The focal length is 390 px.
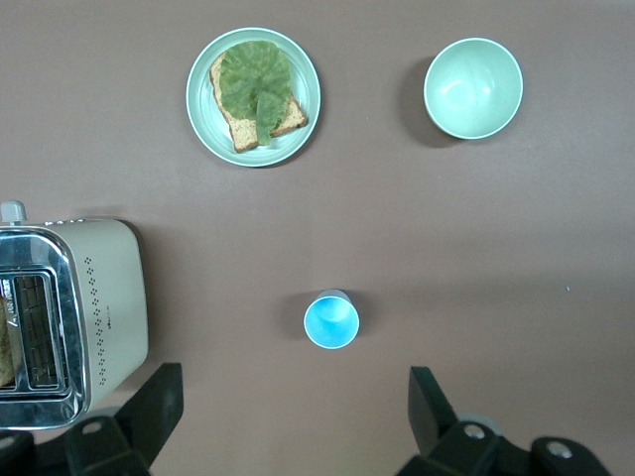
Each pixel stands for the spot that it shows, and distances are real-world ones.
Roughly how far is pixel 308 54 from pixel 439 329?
47.7cm

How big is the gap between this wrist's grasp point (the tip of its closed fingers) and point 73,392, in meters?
0.437

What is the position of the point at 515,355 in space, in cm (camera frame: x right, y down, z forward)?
(31.8, 18.5, 62.4)

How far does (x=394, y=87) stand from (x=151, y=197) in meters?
0.414

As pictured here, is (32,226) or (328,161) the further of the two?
(328,161)

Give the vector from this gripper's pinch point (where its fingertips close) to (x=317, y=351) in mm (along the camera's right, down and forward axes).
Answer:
(6, 117, 468)

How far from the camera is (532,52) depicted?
56.6 centimetres

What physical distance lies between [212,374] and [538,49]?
2.361ft

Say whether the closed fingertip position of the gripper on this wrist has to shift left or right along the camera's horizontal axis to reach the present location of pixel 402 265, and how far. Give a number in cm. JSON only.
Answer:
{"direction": "right", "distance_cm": 14.0}

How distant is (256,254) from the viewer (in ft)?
2.017

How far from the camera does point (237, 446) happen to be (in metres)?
0.657

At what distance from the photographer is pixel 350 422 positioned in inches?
25.45

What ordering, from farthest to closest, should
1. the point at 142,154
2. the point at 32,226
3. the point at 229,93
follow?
the point at 142,154 > the point at 229,93 > the point at 32,226

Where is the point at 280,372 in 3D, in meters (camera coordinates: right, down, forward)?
(-0.067, 0.216, 0.639)

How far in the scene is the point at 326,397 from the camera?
2.105 feet

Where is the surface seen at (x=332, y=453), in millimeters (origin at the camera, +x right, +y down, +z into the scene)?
(21, 362, 654)

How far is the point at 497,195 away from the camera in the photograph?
59.3 centimetres

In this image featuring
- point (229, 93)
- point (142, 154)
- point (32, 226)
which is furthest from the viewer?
point (142, 154)

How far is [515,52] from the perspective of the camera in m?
0.567

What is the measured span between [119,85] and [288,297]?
0.421m

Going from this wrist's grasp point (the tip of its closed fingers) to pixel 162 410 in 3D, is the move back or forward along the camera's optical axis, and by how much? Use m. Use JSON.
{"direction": "back", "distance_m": 0.033}

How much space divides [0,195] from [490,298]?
2.637 feet

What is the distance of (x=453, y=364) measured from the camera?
2.062ft

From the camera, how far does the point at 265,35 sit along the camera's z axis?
0.557 meters

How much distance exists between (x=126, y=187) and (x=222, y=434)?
1.451ft

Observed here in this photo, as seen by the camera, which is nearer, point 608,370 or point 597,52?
point 597,52

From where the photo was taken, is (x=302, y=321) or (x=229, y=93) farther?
(x=302, y=321)
